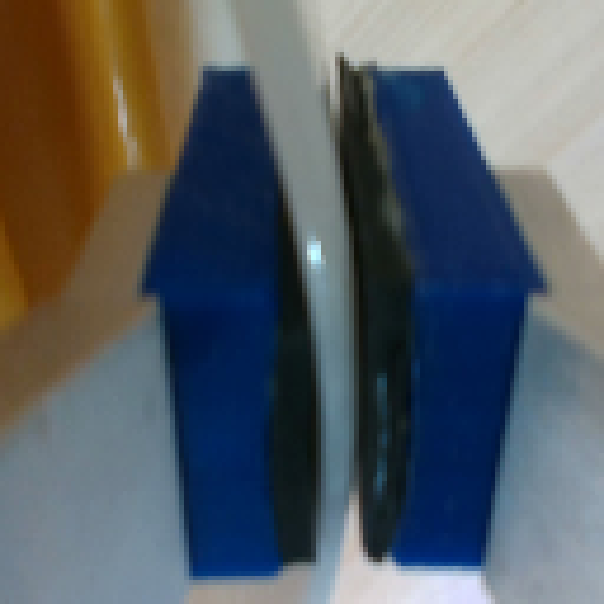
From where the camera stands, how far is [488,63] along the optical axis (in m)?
0.169

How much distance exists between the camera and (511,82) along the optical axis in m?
0.172

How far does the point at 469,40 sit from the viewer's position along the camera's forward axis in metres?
0.166

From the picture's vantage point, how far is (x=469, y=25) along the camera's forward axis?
0.165m

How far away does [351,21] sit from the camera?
162mm

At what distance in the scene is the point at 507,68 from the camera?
170 mm

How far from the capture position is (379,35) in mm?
164

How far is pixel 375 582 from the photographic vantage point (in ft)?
0.759

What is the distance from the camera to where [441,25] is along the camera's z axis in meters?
0.165
